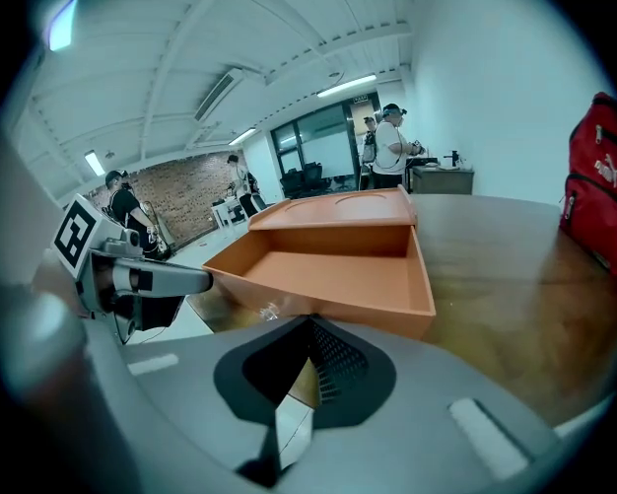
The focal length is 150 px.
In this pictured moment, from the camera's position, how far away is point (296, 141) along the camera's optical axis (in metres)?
3.967

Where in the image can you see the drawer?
(330, 268)

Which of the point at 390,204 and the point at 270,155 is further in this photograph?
the point at 270,155

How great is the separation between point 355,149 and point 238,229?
365.2 centimetres

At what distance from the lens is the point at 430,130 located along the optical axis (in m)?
1.547

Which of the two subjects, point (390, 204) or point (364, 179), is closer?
point (390, 204)

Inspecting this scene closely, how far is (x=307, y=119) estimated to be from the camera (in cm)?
350.6

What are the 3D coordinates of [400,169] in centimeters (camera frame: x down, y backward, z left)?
(-83.2, -133.0, -98.3)

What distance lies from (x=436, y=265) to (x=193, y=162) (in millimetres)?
5617

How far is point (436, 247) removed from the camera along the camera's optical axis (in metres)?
0.194

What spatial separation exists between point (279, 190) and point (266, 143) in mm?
1621

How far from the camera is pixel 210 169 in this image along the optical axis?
3988 millimetres

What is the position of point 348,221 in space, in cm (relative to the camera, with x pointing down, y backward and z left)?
(-3.1, -17.5, -4.8)

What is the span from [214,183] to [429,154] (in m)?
5.618

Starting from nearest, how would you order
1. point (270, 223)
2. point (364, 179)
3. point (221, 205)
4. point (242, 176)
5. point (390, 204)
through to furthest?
point (390, 204)
point (270, 223)
point (364, 179)
point (242, 176)
point (221, 205)

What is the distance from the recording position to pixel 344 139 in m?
3.369

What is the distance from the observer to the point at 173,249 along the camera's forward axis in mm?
3405

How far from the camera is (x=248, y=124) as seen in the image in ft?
11.724
